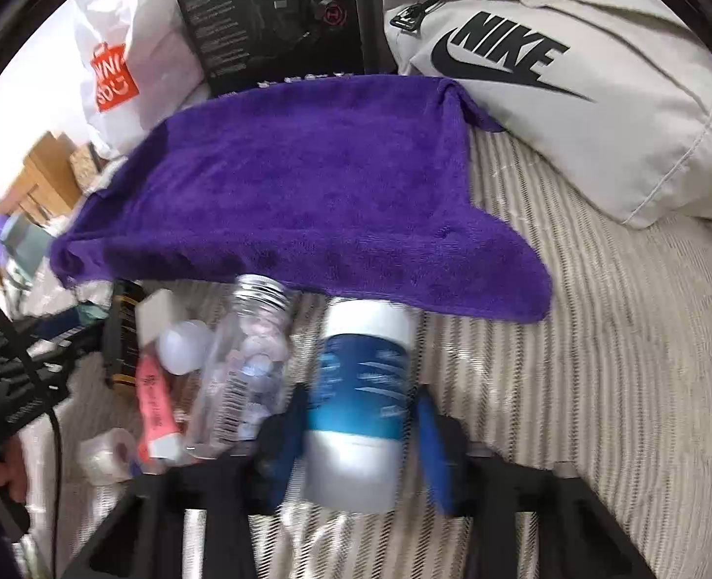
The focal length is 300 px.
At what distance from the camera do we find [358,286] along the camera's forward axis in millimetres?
139

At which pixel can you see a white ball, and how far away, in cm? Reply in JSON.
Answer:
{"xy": [183, 347], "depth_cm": 11.9}

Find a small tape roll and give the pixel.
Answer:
(109, 454)

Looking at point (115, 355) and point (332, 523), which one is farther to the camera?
point (115, 355)

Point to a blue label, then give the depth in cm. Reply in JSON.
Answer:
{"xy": [361, 383], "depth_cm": 9.7}

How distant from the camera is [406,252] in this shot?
0.116 metres

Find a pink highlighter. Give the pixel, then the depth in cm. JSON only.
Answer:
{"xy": [154, 399], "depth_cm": 11.1}

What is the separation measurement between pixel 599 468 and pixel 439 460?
0.096 metres

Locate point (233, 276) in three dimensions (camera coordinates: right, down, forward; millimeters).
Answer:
(-68, -8, 157)

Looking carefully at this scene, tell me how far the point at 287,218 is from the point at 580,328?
180 millimetres

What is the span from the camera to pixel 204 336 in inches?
4.94

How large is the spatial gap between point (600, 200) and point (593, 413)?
0.148 metres

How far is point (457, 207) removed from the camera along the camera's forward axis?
0.408 feet

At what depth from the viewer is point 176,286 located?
0.568ft

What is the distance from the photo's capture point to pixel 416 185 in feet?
0.597

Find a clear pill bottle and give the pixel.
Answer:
(247,367)

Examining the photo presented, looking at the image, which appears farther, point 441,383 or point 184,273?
point 184,273

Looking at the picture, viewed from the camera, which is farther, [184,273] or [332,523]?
[184,273]

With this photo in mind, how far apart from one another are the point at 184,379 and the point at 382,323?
0.113m

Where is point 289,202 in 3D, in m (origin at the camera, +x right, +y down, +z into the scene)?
(-0.043, -0.058, 0.189)

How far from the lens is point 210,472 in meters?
0.062

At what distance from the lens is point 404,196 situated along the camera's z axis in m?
0.178
